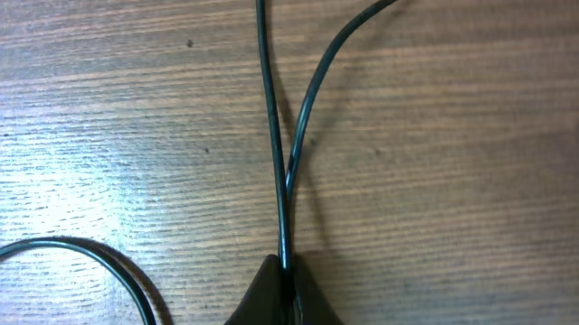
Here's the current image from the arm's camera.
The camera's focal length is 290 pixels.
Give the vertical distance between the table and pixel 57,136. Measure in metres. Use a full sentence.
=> Pixel 57,136 is 0.000 m above the table.
